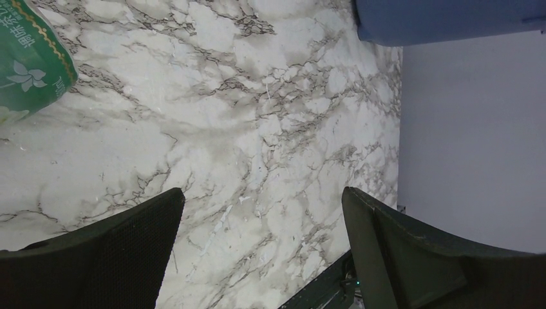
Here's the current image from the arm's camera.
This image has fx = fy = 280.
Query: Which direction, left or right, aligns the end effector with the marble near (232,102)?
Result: Left.
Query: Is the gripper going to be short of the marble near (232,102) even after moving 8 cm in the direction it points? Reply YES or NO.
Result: YES.
